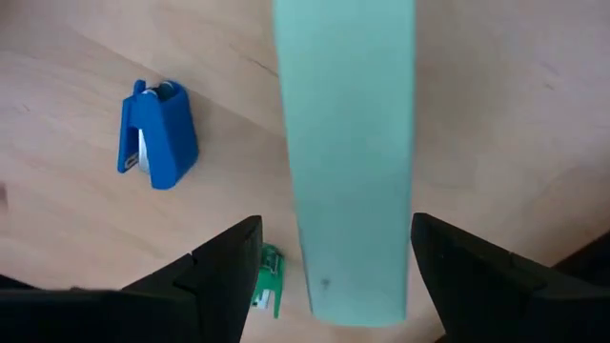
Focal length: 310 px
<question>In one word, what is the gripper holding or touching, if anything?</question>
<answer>Unclear</answer>
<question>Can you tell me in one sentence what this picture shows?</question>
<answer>A close-up view of a light wooden surface shows a long mint-green object between two dark gripper fingers, with a small blue item and a small green item nearby.</answer>
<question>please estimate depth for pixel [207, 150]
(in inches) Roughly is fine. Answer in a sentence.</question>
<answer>I'd say 5 inches.</answer>
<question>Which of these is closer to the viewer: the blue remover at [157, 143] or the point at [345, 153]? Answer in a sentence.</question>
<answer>The closer one is the point at [345, 153].</answer>
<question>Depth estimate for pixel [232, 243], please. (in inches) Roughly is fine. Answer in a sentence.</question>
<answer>Its depth is about 3 inches.</answer>
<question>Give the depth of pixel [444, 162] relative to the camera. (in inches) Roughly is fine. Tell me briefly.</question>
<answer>Depth: 5 inches.</answer>
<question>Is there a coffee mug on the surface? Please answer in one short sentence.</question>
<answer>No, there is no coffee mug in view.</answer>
